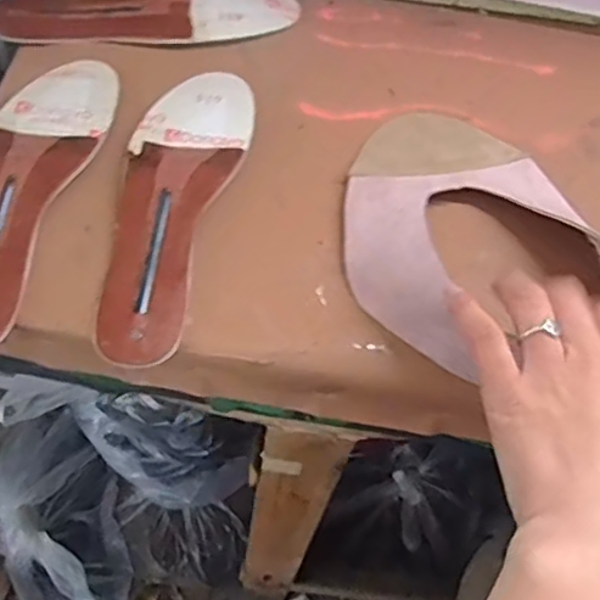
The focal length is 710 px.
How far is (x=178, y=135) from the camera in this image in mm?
472

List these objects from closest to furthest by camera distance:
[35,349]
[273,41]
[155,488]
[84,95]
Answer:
[35,349] → [84,95] → [273,41] → [155,488]

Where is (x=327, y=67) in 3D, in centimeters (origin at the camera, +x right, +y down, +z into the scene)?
(2.1, -17.6, 53.1)

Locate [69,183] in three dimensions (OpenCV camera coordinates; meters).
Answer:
(-0.150, -0.076, 0.449)

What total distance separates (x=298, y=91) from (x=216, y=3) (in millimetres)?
102

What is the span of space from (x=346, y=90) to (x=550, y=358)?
28.5 cm

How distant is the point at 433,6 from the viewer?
22.54 inches

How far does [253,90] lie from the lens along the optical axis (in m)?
0.51

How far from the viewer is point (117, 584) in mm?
932

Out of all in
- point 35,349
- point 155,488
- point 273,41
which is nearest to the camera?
point 35,349

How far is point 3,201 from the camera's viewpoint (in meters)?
0.43

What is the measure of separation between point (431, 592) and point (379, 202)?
0.69 metres

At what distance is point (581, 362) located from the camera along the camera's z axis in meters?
0.31

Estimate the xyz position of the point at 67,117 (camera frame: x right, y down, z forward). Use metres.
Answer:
(-0.159, -0.125, 0.470)

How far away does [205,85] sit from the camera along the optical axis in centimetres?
50.0

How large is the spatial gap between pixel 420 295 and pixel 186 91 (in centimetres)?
22.9

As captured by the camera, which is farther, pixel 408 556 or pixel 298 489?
pixel 408 556

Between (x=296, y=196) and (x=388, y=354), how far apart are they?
12.4cm

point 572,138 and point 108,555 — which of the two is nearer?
point 572,138

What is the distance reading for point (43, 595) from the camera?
0.87 m

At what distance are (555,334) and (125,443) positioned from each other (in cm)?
67.3

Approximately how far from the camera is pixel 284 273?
17.41 inches
